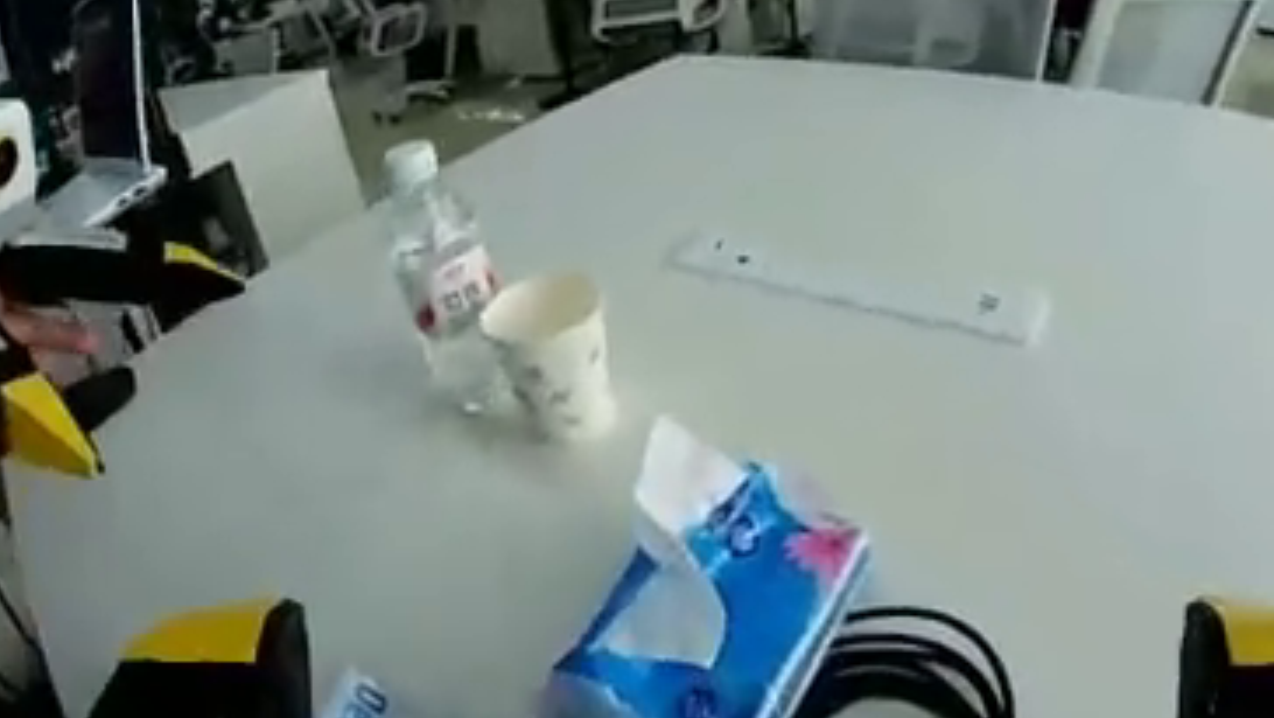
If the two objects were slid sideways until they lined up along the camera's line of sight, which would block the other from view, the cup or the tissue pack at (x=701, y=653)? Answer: The tissue pack
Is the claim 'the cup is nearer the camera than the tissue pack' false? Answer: Yes
